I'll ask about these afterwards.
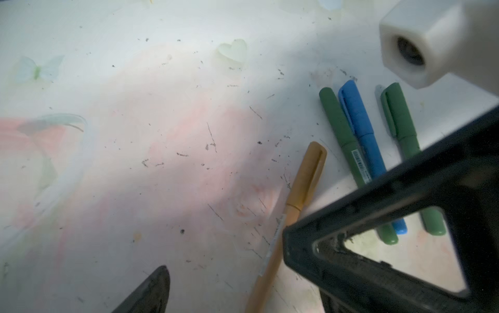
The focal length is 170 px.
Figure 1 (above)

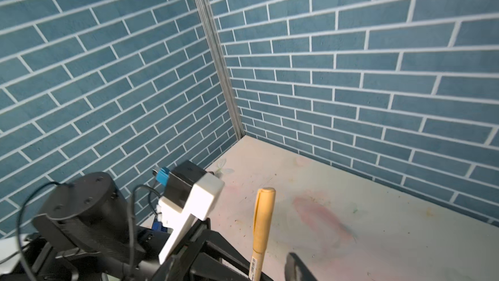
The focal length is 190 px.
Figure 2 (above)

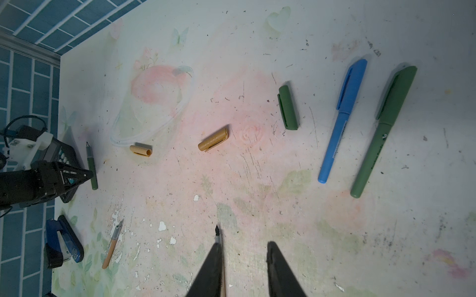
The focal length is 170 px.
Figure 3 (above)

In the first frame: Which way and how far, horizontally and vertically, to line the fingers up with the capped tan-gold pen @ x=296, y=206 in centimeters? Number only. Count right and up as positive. [+4.4, +0.2]
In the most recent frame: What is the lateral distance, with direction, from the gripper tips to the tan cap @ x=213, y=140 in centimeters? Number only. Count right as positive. -4.2
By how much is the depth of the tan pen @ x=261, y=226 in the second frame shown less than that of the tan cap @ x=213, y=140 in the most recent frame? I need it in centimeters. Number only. 10.9
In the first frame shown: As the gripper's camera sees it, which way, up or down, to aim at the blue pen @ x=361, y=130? up
